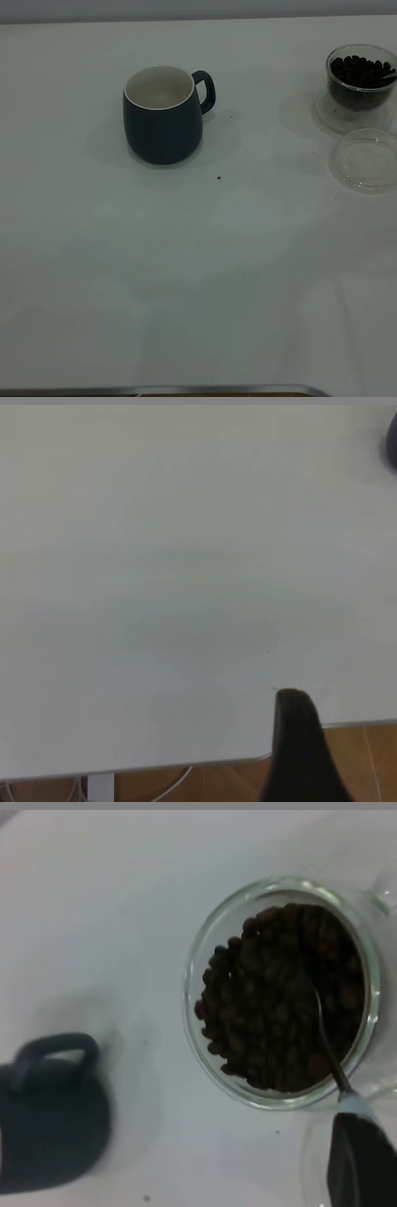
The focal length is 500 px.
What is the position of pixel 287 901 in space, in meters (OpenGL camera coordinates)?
(0.034, 0.041, -0.196)

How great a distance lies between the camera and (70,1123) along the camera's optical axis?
339 mm

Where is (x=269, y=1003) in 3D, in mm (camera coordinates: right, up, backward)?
(28, 2, -203)

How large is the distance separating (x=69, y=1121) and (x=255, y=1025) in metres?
0.186

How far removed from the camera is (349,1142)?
10.9 cm

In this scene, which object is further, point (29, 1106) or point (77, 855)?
point (77, 855)

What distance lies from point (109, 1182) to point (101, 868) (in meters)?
0.234

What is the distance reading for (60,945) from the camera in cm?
41.2

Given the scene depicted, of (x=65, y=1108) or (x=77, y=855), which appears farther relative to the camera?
(x=77, y=855)

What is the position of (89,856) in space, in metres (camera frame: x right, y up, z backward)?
(-0.084, 0.118, -0.391)

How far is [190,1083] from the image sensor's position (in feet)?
1.048

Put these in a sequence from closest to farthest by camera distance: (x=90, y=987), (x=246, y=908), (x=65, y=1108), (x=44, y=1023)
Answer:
(x=246, y=908), (x=65, y=1108), (x=90, y=987), (x=44, y=1023)

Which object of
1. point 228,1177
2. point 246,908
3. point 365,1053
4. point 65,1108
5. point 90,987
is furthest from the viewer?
point 90,987

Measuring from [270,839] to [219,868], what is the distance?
0.037 meters

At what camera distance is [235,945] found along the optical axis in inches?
8.28

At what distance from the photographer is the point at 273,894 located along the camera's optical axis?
19.7 centimetres

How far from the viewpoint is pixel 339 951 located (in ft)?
0.598

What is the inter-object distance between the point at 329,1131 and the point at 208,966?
0.363 feet

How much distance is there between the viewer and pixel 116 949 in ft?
1.206

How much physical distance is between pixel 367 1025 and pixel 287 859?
5.51 inches

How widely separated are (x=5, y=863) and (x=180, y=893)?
0.751 feet

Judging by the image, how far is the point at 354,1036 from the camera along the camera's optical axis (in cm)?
17.8

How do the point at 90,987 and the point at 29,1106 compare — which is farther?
the point at 90,987
